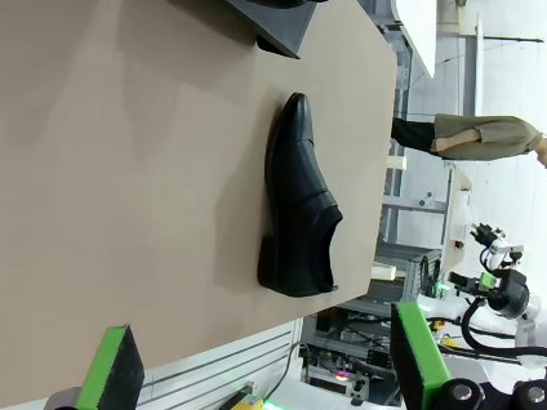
How far off is the surface at <4, 90> from whoever took this picture?
0.28 meters
So how much further back is the surface at <345, 346> than the surface at <404, 7>, then?
1.76 meters
What's the depth of the surface at <118, 112> in this frame?
0.38 meters
